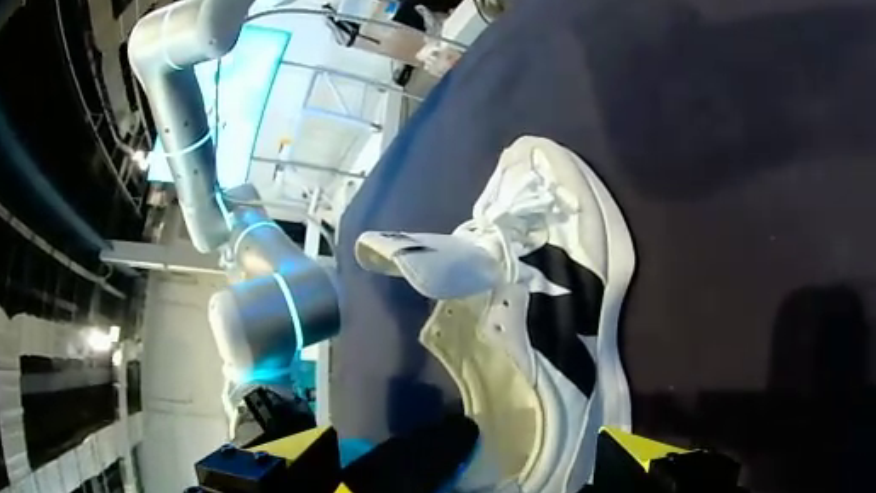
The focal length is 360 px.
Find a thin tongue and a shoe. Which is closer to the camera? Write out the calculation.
Thin tongue: pixel (446, 267), depth: about 18.8 cm
Shoe: pixel (529, 279), depth: about 21.8 cm
Depths: 18.8 < 21.8
Closer to the camera: thin tongue
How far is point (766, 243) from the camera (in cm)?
15.5
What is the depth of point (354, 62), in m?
2.891
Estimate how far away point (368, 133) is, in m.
3.300
